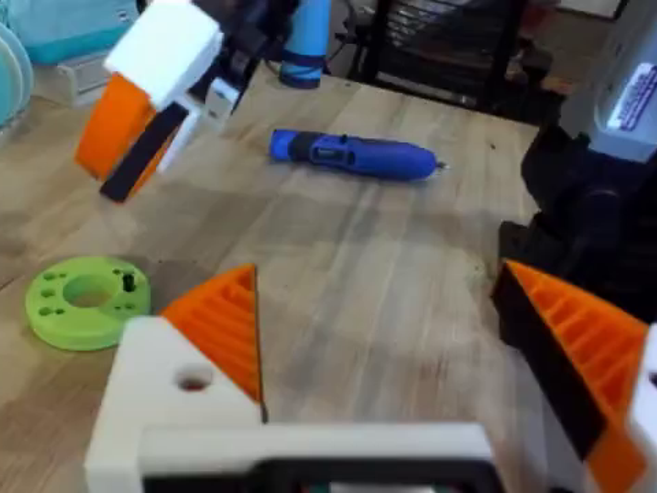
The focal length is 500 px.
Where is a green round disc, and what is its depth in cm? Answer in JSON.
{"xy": [88, 293], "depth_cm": 39.2}
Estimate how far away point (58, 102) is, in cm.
68.6
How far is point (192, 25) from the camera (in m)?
0.278
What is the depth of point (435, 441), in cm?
10.4
